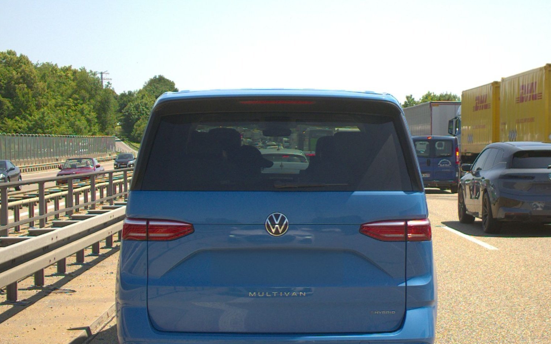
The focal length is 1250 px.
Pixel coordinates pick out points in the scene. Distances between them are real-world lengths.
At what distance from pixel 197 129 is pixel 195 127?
42 millimetres

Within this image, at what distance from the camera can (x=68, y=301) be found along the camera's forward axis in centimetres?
1194

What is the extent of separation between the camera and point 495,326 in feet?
36.2

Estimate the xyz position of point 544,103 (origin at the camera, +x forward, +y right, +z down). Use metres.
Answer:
(39.09, 8.42, -2.13)

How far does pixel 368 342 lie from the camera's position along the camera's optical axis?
6832 millimetres

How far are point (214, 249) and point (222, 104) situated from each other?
0.79 meters

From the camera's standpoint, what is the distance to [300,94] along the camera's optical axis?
7529mm

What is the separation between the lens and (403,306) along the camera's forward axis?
6906 millimetres

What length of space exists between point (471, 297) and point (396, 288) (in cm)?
648

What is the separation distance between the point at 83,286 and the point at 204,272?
260 inches

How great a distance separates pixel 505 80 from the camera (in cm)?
4616

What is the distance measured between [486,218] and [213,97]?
62.4 feet

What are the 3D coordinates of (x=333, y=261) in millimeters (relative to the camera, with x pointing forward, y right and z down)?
(6821, 313, 487)

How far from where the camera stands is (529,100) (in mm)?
41370

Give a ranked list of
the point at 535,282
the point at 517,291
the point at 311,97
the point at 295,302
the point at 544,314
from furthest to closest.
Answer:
the point at 535,282 → the point at 517,291 → the point at 544,314 → the point at 311,97 → the point at 295,302

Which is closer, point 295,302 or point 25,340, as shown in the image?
point 295,302

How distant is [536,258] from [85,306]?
27.5ft

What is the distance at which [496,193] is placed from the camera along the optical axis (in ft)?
76.1

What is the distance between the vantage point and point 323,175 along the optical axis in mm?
6898

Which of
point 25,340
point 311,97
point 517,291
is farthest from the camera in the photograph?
point 517,291

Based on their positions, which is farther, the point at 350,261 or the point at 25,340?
the point at 25,340

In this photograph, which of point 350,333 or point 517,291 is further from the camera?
point 517,291

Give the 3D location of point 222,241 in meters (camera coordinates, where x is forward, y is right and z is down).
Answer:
(6.86, -0.29, 0.38)
